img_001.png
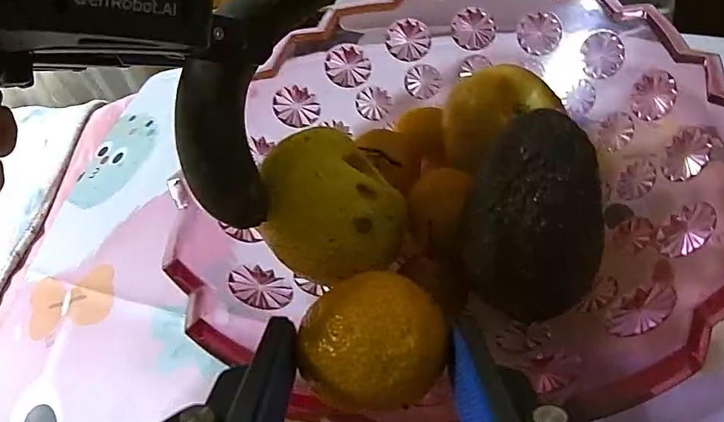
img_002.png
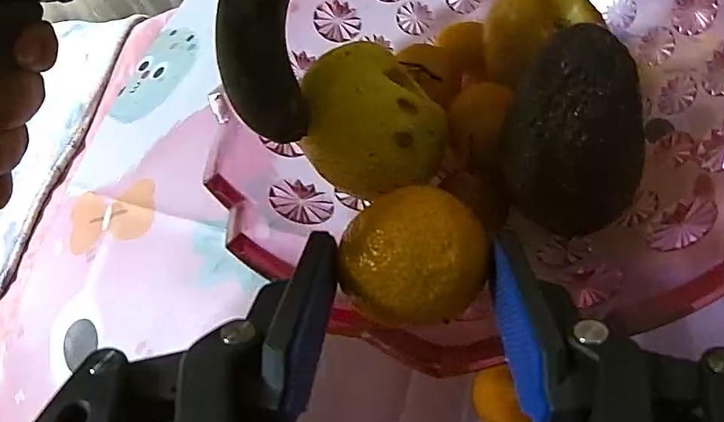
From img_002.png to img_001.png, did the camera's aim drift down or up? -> up
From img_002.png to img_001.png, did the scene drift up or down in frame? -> down
